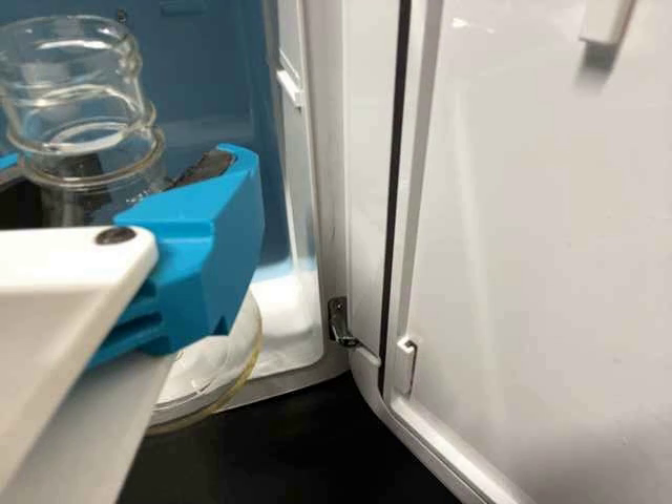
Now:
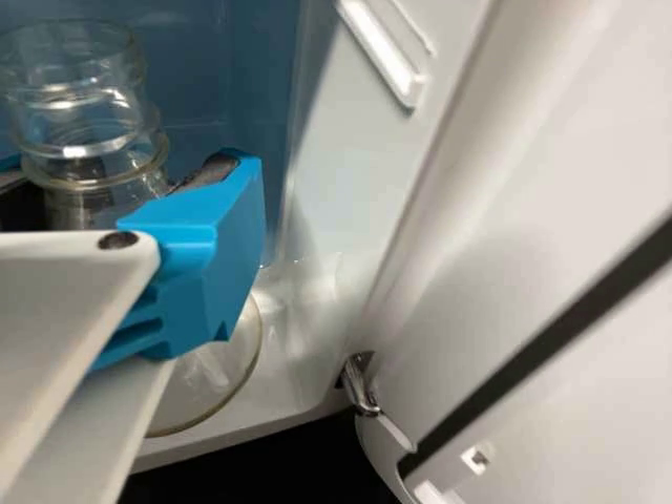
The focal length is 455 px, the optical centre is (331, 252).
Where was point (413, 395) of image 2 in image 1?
[365, 313]
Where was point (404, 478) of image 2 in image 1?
[383, 396]
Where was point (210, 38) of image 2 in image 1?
[247, 133]
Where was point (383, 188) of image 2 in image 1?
[307, 165]
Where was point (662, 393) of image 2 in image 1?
[446, 234]
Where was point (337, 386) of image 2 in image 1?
[331, 337]
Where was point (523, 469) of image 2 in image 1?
[430, 340]
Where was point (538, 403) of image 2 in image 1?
[413, 278]
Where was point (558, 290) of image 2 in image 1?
[384, 190]
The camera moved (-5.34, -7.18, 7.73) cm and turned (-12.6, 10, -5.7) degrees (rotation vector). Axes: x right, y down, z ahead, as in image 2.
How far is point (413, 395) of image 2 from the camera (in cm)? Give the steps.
In image 1: (365, 313)
Lens distortion: small
Without the rotation = (365, 313) rotated by (12.6, -10, 5.7) degrees = (284, 212)
Shift in y = 212 − 395 = -183 px
Pixels from centre = 212 − 252 = -40 px
Depth = (focal length × move down − pixels from centre × move ahead) / shift = (455 × (-7.18) − (-40) × 7.73) / (-183) = (-3266.9 − (-309.2)) / (-183) = -2957.7 / (-183) = 16.2 cm
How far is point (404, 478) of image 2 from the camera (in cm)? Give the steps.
In image 1: (383, 396)
Lens distortion: small
Without the rotation = (383, 396) rotated by (12.6, -10, 5.7) degrees = (294, 292)
Shift in y = 292 − 478 = -186 px
Pixels from centre = 292 − 252 = 40 px
Depth = (focal length × move down − pixels from centre × move ahead) / shift = (455 × (-7.18) − 40 × 7.73) / (-186) = (-3266.9 − 309.2) / (-186) = -3576.1 / (-186) = 19.2 cm
